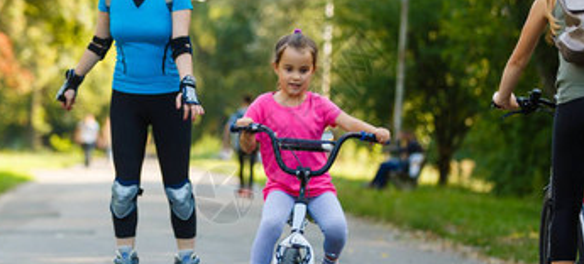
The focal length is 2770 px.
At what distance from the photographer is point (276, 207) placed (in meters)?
11.9

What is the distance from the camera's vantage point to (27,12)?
76807 mm

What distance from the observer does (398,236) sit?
3219cm

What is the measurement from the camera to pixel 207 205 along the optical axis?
1374 centimetres

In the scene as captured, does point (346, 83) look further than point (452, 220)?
Yes

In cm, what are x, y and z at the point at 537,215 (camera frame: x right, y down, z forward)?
(316, 108, 3566)

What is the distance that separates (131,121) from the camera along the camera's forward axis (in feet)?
46.8

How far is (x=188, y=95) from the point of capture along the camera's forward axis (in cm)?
1364

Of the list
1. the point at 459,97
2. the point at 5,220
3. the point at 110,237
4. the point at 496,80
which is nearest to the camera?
the point at 110,237

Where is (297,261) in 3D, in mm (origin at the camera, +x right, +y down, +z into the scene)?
(20, 519, 11095)

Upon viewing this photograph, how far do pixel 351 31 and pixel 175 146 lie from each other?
43.7m

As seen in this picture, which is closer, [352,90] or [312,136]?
[312,136]

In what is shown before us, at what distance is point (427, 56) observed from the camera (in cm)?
5622

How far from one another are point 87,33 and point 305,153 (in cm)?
6227

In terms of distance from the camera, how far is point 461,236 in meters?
29.7

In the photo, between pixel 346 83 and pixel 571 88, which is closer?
pixel 571 88

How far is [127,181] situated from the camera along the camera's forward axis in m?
14.5

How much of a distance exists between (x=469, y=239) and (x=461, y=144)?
2883 cm

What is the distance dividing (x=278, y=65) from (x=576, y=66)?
4.61 ft

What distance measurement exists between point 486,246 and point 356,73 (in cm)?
2967

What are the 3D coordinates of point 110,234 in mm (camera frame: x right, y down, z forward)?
(-1812, 1024, 27689)

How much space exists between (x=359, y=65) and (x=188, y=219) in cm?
4254

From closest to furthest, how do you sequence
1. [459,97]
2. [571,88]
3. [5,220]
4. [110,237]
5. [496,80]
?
[571,88] → [110,237] → [5,220] → [496,80] → [459,97]
